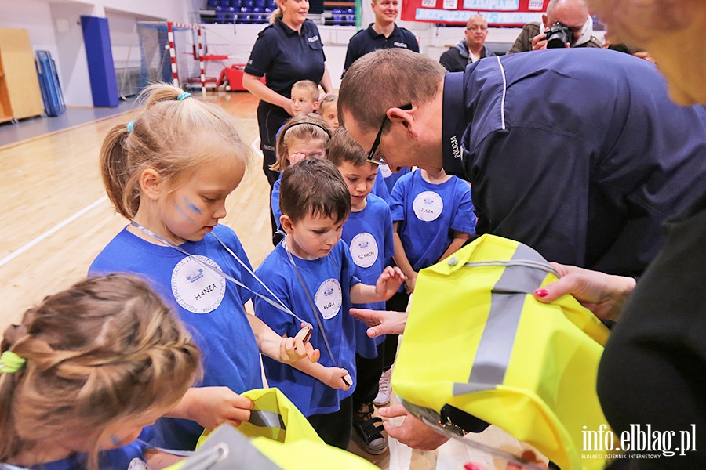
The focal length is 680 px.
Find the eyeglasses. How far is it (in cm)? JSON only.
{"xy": [379, 136], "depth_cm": 103.4}
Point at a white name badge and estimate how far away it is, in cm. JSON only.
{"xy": [198, 285], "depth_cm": 94.8}
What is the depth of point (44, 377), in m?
0.690
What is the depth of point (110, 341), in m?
0.710
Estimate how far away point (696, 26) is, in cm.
54.2
